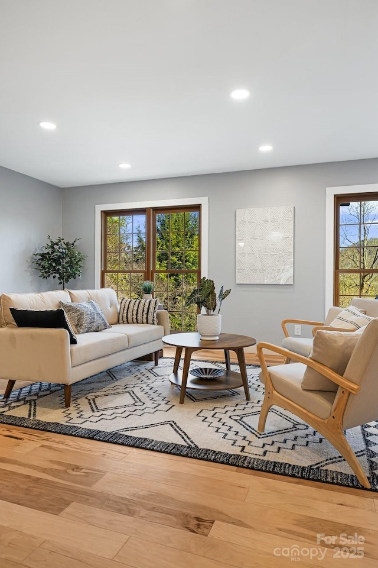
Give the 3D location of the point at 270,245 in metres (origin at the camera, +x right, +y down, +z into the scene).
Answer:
(1.12, -0.52, 5.29)

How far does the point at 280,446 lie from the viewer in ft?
7.74

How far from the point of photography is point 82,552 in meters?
1.43

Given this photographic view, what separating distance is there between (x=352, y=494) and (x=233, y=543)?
2.29 feet

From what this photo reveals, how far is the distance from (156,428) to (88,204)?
4641mm

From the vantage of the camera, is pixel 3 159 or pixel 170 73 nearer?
pixel 170 73

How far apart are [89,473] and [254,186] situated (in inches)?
172

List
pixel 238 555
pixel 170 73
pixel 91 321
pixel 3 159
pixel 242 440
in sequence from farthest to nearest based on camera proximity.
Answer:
pixel 3 159 > pixel 91 321 > pixel 170 73 > pixel 242 440 > pixel 238 555

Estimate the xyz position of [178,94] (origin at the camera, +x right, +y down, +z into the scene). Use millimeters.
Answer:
(-87, -1591, 3250)

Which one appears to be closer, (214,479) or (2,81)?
(214,479)

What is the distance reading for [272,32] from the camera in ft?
7.97

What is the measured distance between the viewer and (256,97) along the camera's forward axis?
3.29 m

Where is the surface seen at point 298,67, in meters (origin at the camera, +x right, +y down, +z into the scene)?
(0.80, -1.58, 2.82)

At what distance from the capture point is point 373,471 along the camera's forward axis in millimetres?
2049

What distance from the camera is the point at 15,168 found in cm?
541

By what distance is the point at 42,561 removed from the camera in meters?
1.39

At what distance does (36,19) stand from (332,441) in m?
2.95

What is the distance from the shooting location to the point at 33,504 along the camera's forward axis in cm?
174

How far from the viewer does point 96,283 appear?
634 cm

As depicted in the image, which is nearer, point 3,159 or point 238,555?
point 238,555

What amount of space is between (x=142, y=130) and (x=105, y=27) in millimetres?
1639

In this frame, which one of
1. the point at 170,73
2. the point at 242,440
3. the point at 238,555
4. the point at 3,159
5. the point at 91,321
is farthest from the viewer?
the point at 3,159

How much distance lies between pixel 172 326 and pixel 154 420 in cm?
324
